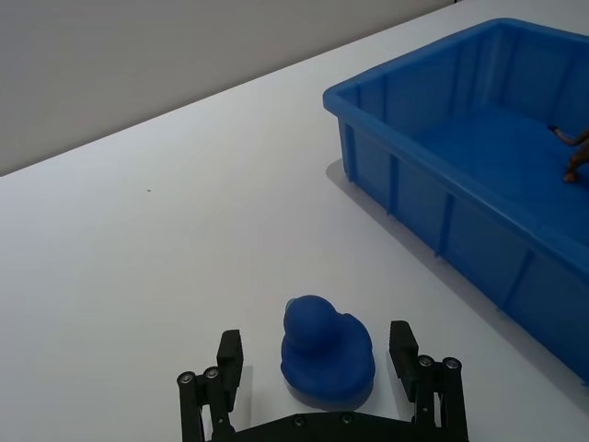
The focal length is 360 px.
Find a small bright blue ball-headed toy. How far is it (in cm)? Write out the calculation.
Pixel: (328, 359)
Endpoints: (326, 404), (330, 304)
Size in the image = sqrt((330 - 326)^2 + (404 - 304)^2) = 100 px
Physical size: about 4.4 cm
Depth = focal length * physical size / size in the image = 360 * 4.4 / 100 = 15.8 cm
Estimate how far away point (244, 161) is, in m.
0.32
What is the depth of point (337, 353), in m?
0.16
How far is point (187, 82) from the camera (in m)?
0.42
